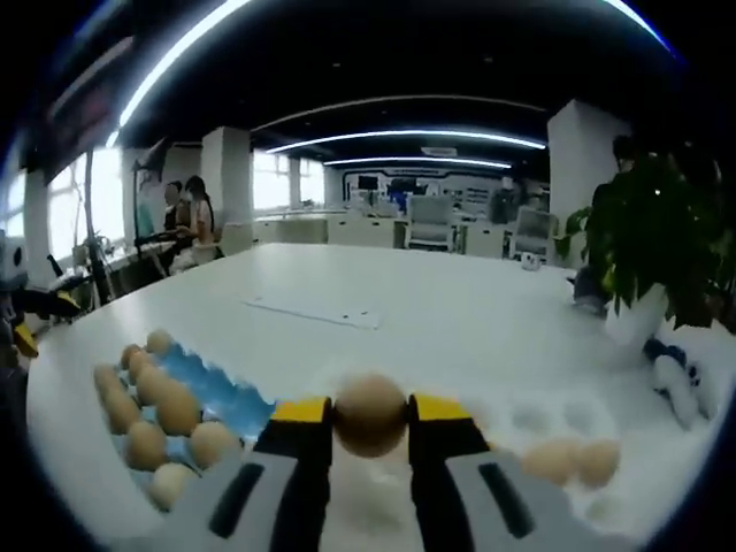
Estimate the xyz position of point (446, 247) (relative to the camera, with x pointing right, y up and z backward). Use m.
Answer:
(0.757, 0.369, -2.328)

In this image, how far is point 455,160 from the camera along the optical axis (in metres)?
5.298

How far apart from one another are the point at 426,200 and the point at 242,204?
3.315 metres

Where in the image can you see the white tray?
[541, 431]

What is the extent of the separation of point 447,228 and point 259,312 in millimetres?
2189

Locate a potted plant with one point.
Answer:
[644, 246]

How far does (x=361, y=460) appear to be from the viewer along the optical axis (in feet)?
0.485

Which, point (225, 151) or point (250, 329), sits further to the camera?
point (225, 151)

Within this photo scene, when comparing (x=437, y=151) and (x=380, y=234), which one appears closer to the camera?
(x=380, y=234)

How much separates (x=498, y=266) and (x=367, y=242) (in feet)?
6.466

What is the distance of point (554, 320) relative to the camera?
35.0 cm

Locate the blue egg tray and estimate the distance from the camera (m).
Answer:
(219, 397), 0.178 m

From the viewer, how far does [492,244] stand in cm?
219.5

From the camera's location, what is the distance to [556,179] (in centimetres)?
236.5

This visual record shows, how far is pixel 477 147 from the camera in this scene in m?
4.950

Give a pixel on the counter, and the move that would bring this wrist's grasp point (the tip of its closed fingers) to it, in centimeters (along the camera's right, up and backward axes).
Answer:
[380,293], offset (0.6, 3.7, -35.5)

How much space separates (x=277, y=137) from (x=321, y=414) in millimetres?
5758

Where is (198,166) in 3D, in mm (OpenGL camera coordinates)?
(-3489, 2390, -3509)

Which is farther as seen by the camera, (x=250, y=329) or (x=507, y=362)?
(x=250, y=329)

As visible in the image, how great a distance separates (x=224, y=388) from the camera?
0.611 feet

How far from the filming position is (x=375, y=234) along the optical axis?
8.278 ft
